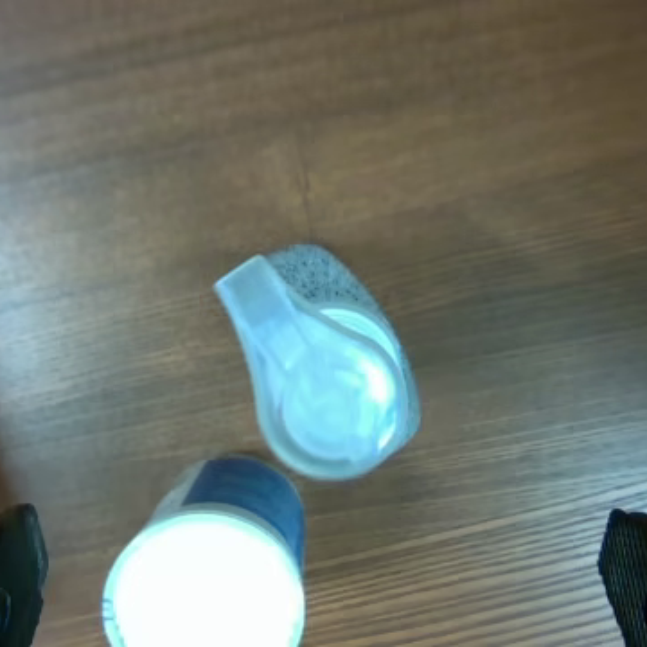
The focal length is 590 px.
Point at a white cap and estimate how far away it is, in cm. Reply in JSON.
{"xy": [205, 584], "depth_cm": 23.0}
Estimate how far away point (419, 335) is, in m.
0.304
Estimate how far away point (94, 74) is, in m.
0.286
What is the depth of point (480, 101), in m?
0.292
